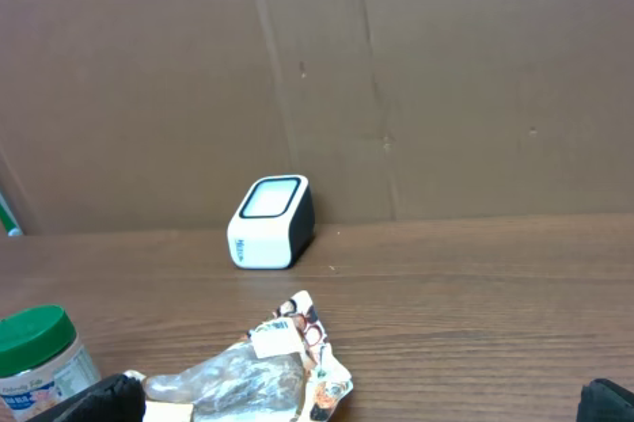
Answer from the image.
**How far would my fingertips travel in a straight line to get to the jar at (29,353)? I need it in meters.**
0.365 m

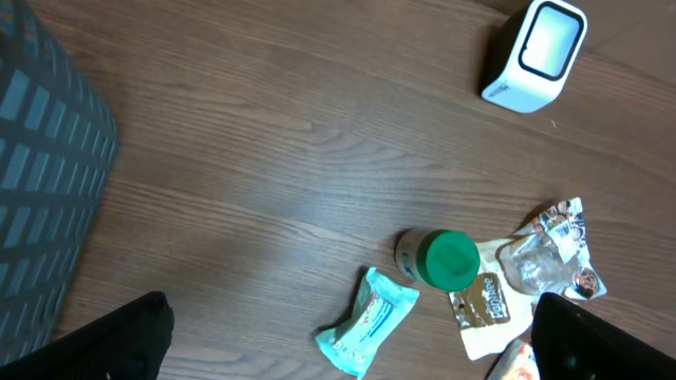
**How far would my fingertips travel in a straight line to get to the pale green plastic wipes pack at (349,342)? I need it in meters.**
0.322 m

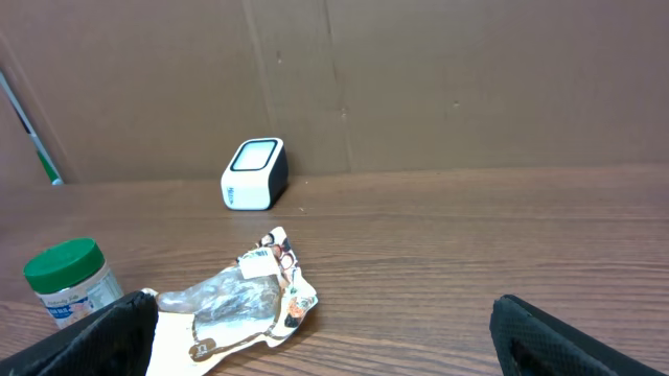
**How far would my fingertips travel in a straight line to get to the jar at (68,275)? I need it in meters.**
0.365 m

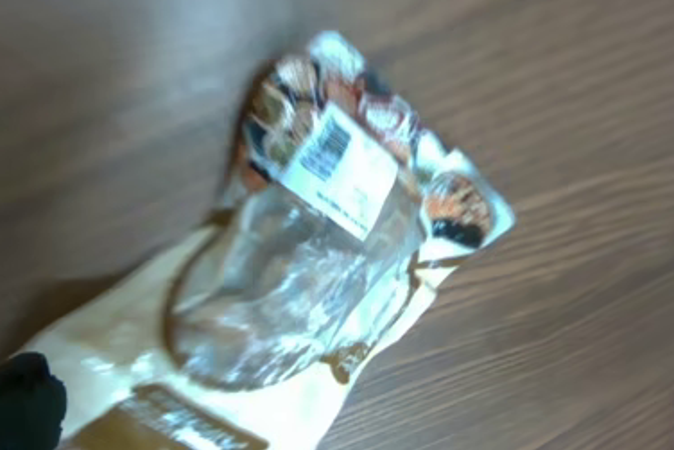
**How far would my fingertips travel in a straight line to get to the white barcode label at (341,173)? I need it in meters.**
0.155 m

